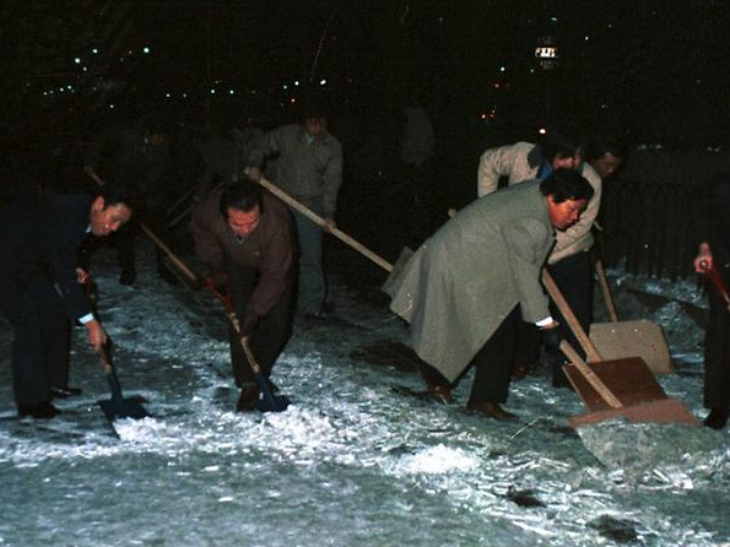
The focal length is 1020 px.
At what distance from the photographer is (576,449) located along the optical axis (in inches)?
214

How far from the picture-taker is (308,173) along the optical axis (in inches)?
338

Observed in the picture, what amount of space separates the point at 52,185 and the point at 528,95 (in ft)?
46.2

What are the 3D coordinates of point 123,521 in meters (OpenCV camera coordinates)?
(-1.02, 1.05, 4.34)

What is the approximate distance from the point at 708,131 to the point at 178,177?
5.71 m

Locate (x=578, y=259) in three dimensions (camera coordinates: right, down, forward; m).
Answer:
(1.39, -0.09, 6.64)

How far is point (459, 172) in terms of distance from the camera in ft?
62.4

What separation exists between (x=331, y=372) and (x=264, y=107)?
20.5 meters

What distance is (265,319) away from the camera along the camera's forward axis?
251 inches

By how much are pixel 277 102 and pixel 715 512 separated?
83.7 ft

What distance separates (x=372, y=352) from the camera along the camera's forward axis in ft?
25.4

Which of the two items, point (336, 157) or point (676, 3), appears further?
point (676, 3)

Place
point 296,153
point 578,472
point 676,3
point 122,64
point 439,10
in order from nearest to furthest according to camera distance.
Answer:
point 578,472 → point 296,153 → point 676,3 → point 122,64 → point 439,10

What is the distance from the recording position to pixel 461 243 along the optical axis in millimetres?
5807

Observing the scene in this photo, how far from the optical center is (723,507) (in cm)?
461

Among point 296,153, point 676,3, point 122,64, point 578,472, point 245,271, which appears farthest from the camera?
point 122,64

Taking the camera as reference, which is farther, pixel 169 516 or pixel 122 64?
pixel 122 64

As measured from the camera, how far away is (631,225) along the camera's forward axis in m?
9.57

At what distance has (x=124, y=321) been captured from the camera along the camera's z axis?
28.3 feet

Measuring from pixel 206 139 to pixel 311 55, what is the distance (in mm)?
16106

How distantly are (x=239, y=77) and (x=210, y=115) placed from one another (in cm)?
620

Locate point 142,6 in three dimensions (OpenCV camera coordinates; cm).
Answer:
(-514, -618, 2392)
